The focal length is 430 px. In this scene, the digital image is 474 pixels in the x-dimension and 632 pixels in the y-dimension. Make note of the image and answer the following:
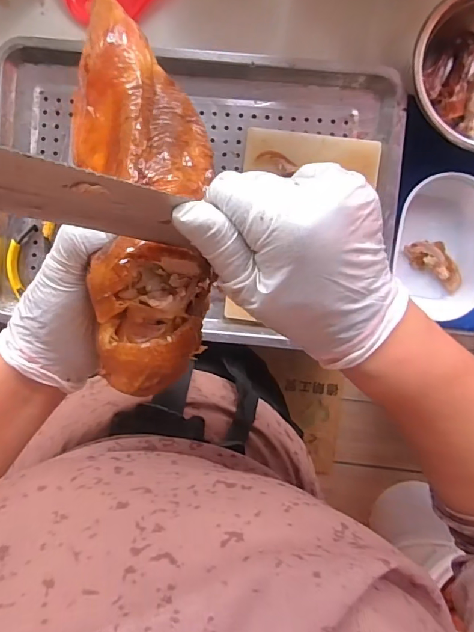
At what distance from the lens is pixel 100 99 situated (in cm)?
25.6

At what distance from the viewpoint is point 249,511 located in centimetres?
23.4

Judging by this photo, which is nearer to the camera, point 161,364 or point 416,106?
point 161,364

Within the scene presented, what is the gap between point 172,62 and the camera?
0.47 metres

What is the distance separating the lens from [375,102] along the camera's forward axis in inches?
20.27

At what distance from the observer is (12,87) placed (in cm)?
45.4

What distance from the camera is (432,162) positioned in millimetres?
528

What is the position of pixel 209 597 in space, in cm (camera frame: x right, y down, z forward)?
(-1.4, 11.8, 19.6)

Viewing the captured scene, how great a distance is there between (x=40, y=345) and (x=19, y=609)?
13.0 cm

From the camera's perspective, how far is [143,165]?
240mm

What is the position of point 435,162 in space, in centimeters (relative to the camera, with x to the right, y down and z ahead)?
(23.0, -18.8, 52.9)

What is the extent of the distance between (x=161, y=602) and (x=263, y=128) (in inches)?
18.22

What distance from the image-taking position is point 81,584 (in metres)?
0.19

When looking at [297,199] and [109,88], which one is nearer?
[297,199]

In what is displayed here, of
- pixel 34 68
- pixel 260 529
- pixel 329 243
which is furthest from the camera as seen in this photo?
pixel 34 68

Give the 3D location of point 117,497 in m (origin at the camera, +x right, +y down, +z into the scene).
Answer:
(-0.064, 0.091, 0.224)

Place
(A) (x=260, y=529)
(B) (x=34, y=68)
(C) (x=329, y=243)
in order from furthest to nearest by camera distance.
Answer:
(B) (x=34, y=68) > (A) (x=260, y=529) > (C) (x=329, y=243)

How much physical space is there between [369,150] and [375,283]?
1.099ft

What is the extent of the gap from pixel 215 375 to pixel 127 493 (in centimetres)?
25.5

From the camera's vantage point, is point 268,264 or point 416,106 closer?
point 268,264

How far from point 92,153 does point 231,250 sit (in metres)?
0.14

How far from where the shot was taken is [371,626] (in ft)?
0.66

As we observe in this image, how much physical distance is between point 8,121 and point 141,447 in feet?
1.36
